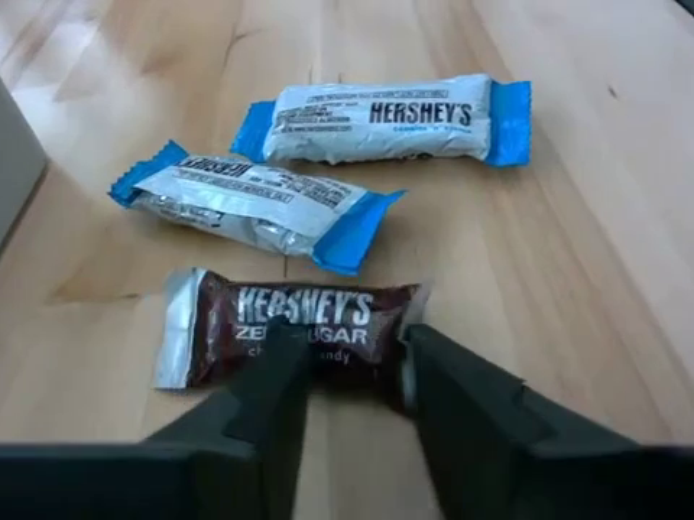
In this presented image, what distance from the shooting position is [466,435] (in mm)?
75

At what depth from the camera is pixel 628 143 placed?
144 millimetres

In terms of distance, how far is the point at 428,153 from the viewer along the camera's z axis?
0.472 feet

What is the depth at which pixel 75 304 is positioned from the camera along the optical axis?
5.38 inches

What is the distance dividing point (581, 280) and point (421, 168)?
58mm

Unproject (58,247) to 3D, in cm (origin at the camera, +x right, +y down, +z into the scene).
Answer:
(-9.8, -0.4, 15.2)

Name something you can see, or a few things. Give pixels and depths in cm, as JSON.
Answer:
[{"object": "dark brown candy", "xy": [350, 321], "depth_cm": 10.6}]

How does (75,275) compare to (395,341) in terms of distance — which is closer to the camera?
(395,341)

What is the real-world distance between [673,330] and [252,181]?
0.11 m

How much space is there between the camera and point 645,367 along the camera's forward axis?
0.340 ft

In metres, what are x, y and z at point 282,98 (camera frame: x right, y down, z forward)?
(-0.022, -0.055, 0.158)

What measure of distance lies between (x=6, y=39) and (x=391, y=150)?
27.4 centimetres

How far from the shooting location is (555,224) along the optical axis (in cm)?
12.9

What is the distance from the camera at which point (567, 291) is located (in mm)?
117

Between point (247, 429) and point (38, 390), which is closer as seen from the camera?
point (247, 429)

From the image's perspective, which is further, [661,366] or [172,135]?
[172,135]

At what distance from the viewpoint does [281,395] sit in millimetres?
71

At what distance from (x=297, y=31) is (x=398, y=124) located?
109mm
